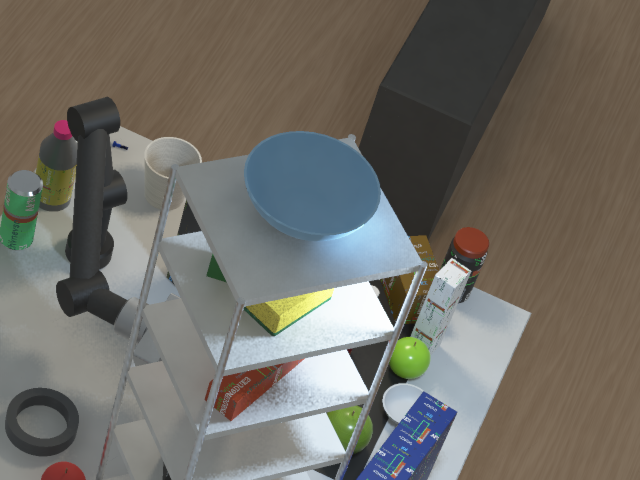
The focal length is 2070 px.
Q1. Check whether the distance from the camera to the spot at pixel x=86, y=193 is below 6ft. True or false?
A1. false

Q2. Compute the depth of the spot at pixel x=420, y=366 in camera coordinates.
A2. about 10.4ft

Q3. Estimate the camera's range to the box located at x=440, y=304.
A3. about 10.3ft

